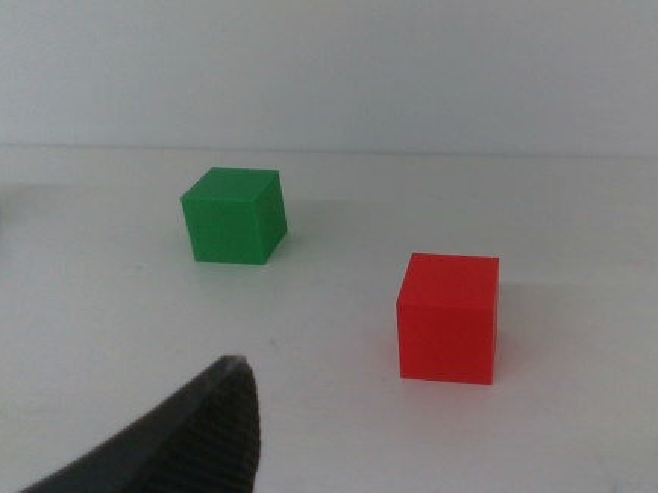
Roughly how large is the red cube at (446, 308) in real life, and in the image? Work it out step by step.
Physical size: about 6.8 cm
Edge pixels: (442, 380), (450, 256)
Apparent size = sqrt((450 - 442)^2 + (380 - 256)^2) = 124 px
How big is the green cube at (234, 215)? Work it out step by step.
Physical size: about 6.8 cm
Edge pixels: (184, 215), (284, 215)
Apparent size = 284 - 184 = 100 px
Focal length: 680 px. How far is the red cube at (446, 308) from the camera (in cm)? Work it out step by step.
Depth = focal length * physical size / apparent size = 680 * 6.8 / 124 = 37.3 cm
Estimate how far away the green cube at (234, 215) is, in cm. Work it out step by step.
Depth = focal length * physical size / apparent size = 680 * 6.8 / 100 = 46.2 cm
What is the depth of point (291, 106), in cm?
64.8
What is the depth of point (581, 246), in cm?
50.1
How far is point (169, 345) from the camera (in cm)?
39.6
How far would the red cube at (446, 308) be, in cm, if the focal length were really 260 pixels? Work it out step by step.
Depth = focal length * physical size / apparent size = 260 * 6.8 / 124 = 14.3 cm
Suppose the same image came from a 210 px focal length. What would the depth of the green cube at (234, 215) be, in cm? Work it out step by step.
Depth = focal length * physical size / apparent size = 210 * 6.8 / 100 = 14.3 cm
